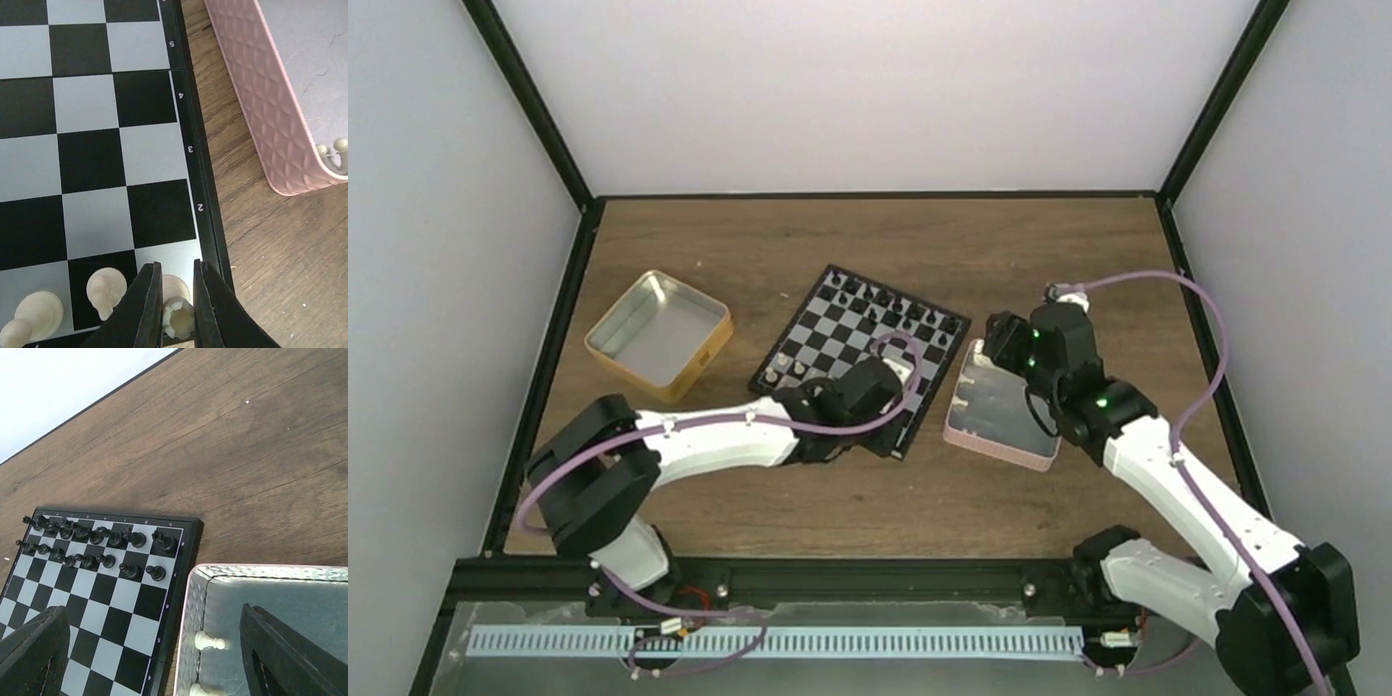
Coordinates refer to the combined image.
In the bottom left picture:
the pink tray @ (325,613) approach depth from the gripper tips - 9.7 centimetres
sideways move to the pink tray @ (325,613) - 13.3 centimetres right
